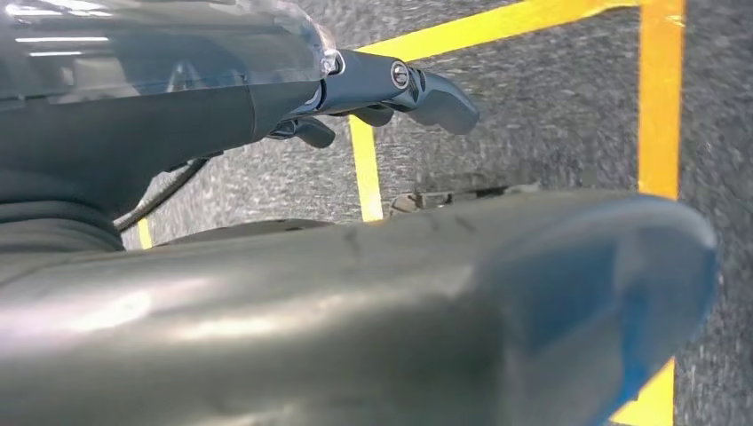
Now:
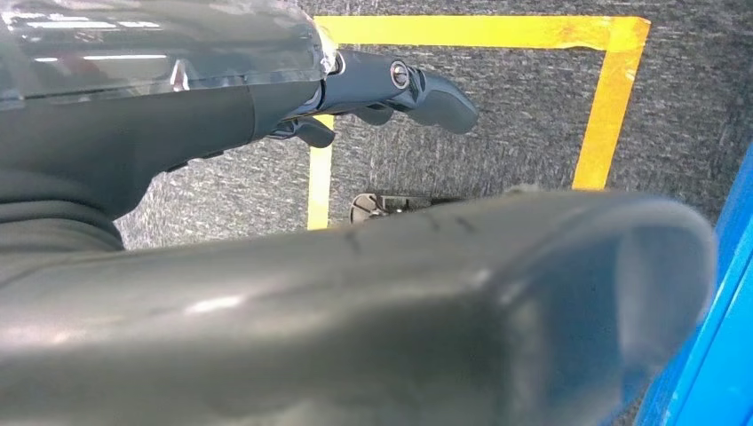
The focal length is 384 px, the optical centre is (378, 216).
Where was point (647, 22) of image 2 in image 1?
out of view
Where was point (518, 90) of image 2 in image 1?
[553, 70]
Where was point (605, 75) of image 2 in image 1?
[646, 29]
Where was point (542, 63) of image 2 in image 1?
[573, 36]
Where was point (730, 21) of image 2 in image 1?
out of view
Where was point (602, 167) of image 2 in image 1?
[670, 126]
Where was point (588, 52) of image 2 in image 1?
[621, 12]
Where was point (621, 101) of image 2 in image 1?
[673, 51]
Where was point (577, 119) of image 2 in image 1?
[626, 82]
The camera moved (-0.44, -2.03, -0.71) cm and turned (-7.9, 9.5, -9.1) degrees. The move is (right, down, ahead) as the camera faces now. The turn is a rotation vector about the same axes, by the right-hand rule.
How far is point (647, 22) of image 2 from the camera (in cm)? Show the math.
Same point in image 1: out of view, so can't triangulate
Estimated depth ~ 16.2 cm
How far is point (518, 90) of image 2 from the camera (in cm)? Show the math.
Same point in image 1: (553, 70)
Lens distortion: small
Corrected for the turn = (553, 70) rotated by (7.9, -9.5, 9.1) degrees = (513, 43)
Shift in y = 43 - 90 = -47 px
Pixels from centre = 43 - 216 = -173 px
Depth = (focal length * move down - pixels from centre * move ahead) / shift = (384 * (-2.03) - (-173) * (-0.71)) / (-47) = (-779.52 - 122.83) / (-47) = -902.35 / (-47) = 19.2 cm
